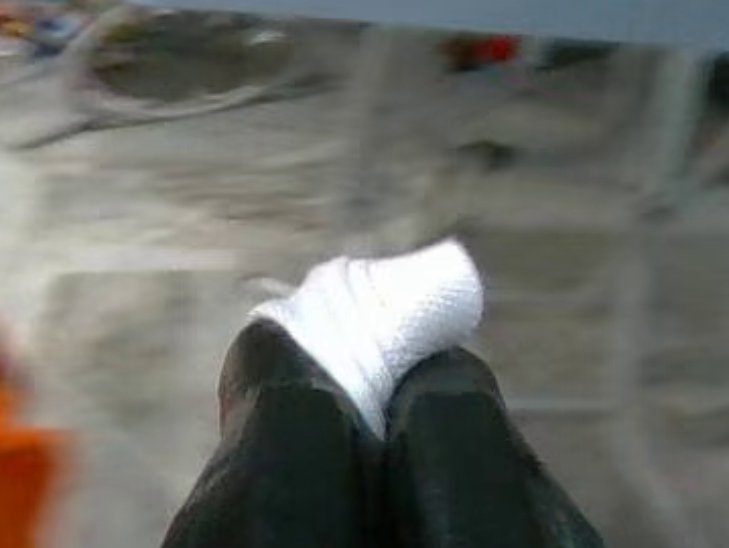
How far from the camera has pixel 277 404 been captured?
72 mm

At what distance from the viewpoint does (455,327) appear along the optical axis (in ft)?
0.286

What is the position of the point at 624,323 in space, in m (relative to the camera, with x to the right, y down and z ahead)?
(0.311, 0.060, 1.015)

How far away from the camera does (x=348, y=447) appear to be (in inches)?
2.74

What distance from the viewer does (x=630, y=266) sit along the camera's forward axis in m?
1.007

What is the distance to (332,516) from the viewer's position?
6.3cm

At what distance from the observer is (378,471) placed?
7.6 cm

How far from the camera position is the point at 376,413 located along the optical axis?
79mm

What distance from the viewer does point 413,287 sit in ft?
0.291

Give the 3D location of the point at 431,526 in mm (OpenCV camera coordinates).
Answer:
(5, 19, 63)

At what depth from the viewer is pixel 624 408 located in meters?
1.042
